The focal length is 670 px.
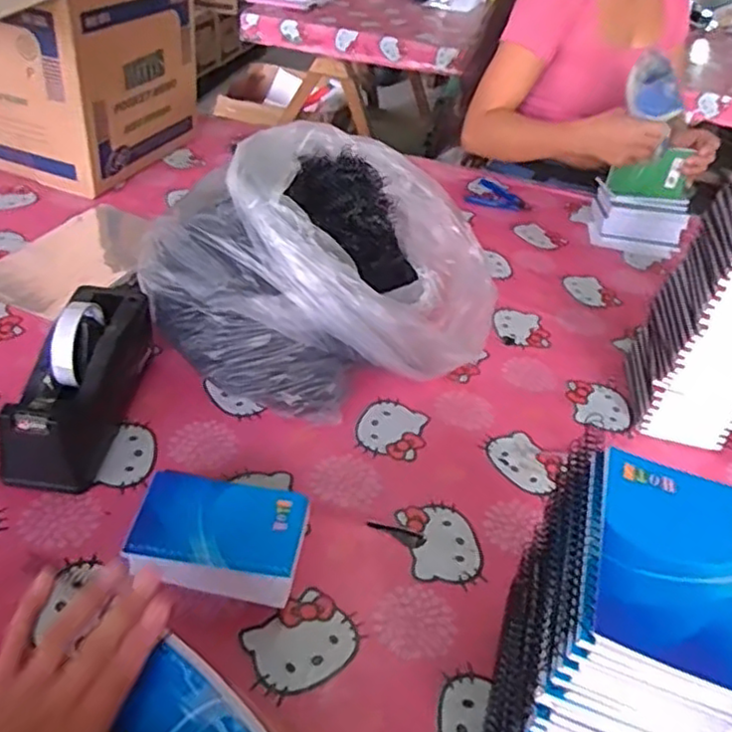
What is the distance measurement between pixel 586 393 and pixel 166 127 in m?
0.850

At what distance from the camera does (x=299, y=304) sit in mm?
699

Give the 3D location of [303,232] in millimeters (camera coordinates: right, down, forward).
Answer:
(-64, -140, 680)

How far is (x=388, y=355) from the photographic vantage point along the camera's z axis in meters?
0.752

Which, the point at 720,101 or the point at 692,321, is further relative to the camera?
the point at 720,101

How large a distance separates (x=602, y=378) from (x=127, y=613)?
2.082 ft

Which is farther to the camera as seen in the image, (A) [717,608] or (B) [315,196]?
(B) [315,196]

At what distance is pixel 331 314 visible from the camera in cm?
70.9

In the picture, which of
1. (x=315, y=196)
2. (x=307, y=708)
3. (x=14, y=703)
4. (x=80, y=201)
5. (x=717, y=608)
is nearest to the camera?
(x=717, y=608)

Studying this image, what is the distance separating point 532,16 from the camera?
1119 millimetres

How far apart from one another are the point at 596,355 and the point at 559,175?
1.788 ft

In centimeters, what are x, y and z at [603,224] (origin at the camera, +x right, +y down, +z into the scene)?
(40.6, -24.6, 112.8)

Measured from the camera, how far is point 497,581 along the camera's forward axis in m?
0.604

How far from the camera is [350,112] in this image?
2.609 m

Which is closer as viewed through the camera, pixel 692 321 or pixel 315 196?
pixel 692 321

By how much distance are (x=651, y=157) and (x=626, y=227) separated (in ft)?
0.392

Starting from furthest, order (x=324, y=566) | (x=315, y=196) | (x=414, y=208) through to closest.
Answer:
(x=414, y=208) > (x=315, y=196) > (x=324, y=566)

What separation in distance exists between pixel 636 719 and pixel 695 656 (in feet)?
0.157

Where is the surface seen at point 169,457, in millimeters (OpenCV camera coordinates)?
(-194, 87, 666)

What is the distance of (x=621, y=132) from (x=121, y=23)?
30.83 inches

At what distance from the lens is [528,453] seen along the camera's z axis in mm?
731

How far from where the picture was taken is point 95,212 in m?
1.033

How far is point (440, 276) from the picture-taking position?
2.612 feet
